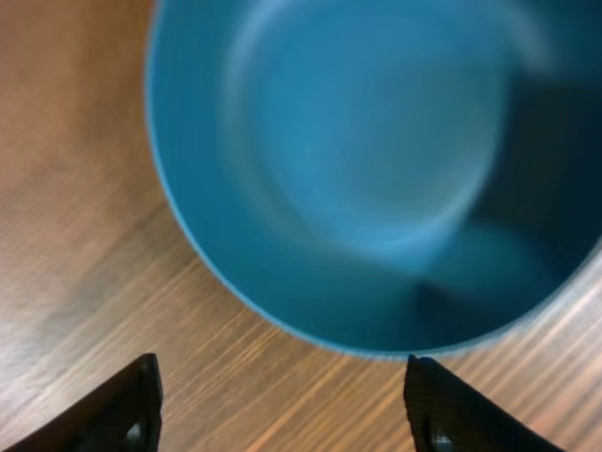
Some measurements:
To aim the arm at the blue bowl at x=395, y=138, jog it 50 millimeters right and 26 millimeters up.
Moving straight along its axis, the tool tip reaches the level of the blue bowl after 131 millimeters.
